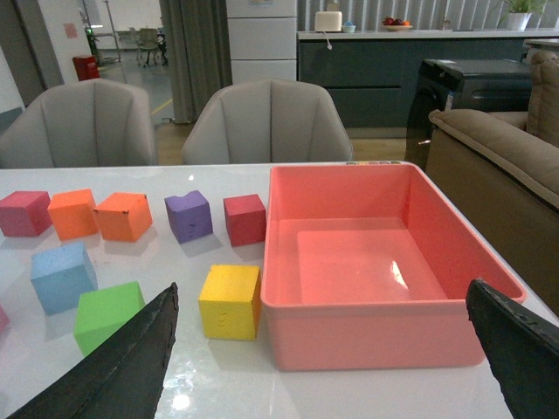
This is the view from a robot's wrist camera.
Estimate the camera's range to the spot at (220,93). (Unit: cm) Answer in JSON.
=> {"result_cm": 101}
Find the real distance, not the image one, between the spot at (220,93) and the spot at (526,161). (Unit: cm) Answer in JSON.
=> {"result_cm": 98}
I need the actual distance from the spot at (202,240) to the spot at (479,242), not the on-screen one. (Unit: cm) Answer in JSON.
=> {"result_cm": 41}
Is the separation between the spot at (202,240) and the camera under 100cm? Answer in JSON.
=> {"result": true}
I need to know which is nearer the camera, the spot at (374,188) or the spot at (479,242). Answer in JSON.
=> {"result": "spot at (479,242)"}
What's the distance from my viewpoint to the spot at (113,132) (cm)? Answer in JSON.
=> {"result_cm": 103}
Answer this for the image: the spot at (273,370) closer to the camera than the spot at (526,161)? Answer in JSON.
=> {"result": true}
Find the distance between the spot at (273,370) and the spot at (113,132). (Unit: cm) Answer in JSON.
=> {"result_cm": 92}
